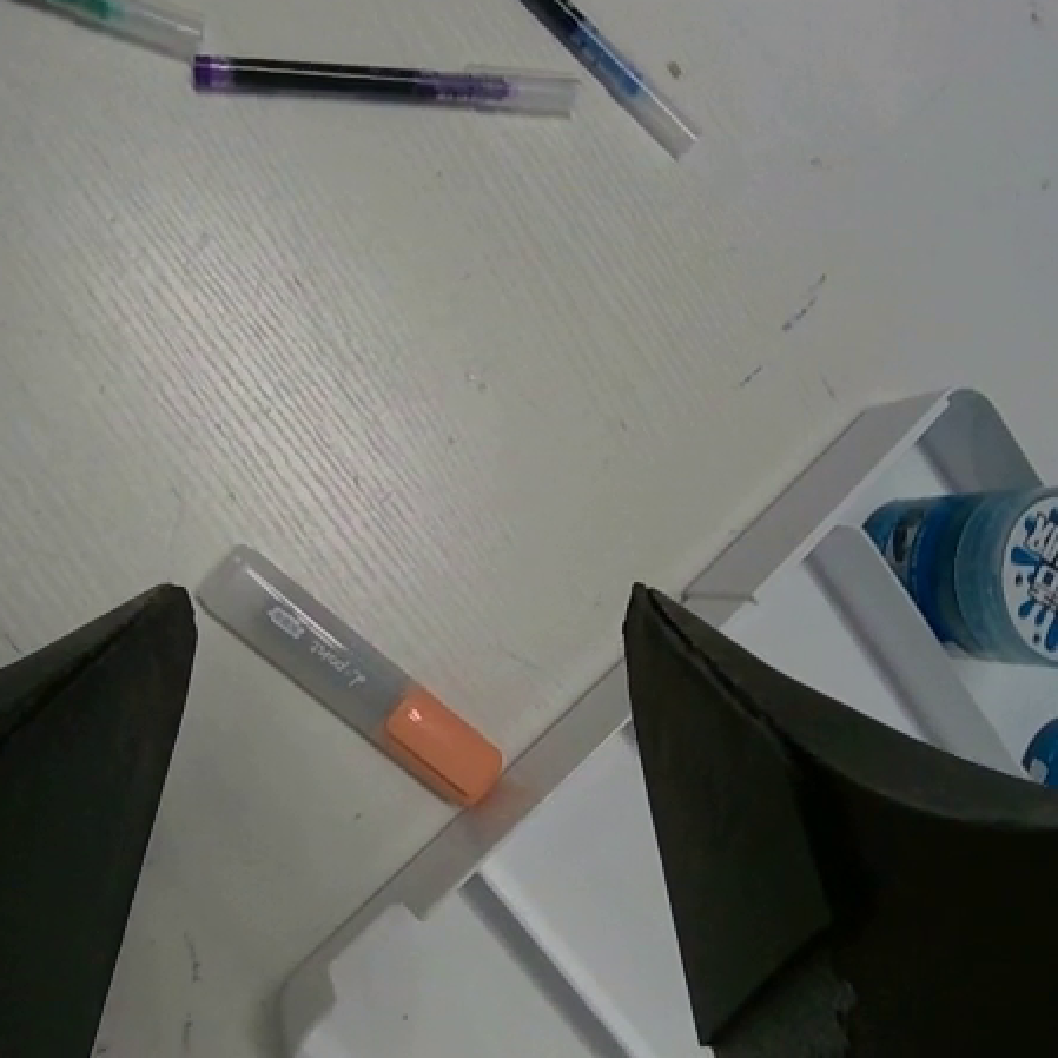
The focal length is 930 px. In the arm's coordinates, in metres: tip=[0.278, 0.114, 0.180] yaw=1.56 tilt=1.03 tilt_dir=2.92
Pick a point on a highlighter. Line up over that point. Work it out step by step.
Highlighter: at (248, 597)
Where the gripper would land: (269, 607)
Gap right in the picture ~ -0.007 m
Gap up in the picture ~ 0.004 m
Picture right, in the arm's axes = (cos(yaw), sin(yaw)) = (cos(1.56), sin(1.56)) = (0.011, 1.000)
Picture up, in the arm's axes = (-sin(yaw), cos(yaw)) = (-1.000, 0.011)
Move = gap right * picture right + gap up * picture up = -0.007 * (0.011, 1.000) + 0.004 * (-1.000, 0.011) = (-0.004, -0.007) m
Goal = tip + move = (0.278, 0.114) + (-0.004, -0.007) = (0.274, 0.107) m
Length of the move = sqrt((-0.004)**2 + (-0.007)**2) = 0.008 m
Already lined up (within 0.02 m)? 0.008 < 0.02, so yes
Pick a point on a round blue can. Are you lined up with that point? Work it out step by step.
Round blue can: at (1014, 576)
Where the gripper would land: (269, 607)
Gap right in the picture ~ 0.244 m
Gap up in the picture ~ 0.012 m
Picture right, in the arm's axes = (cos(yaw), sin(yaw)) = (cos(1.56), sin(1.56)) = (0.011, 1.000)
Picture up, in the arm's axes = (-sin(yaw), cos(yaw)) = (-1.000, 0.011)
Move = gap right * picture right + gap up * picture up = 0.244 * (0.011, 1.000) + 0.012 * (-1.000, 0.011) = (-0.009, 0.244) m
Goal = tip + move = (0.278, 0.114) + (-0.009, 0.244) = (0.269, 0.358) m
Length of the move = sqrt((-0.009)**2 + 0.244**2) = 0.244 m
Lined up (within 0.02 m)? 0.244 >= 0.02, so no
